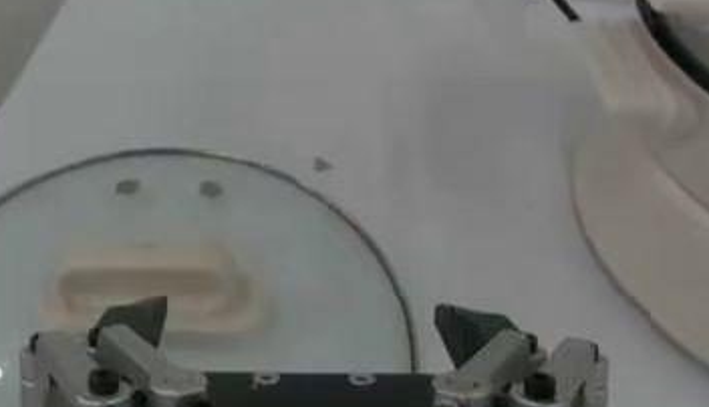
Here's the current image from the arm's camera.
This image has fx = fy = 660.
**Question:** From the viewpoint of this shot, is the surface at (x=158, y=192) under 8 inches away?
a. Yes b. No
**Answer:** b

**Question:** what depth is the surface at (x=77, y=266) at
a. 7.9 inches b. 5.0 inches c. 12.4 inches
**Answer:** c

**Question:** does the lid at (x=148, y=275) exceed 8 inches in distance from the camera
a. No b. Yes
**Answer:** b

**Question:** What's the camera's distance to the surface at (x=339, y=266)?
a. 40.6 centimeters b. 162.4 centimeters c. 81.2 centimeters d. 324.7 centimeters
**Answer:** a

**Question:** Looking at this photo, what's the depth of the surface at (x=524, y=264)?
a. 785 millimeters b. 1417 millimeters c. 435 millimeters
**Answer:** c

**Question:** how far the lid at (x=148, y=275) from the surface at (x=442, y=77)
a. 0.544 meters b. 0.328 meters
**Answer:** b

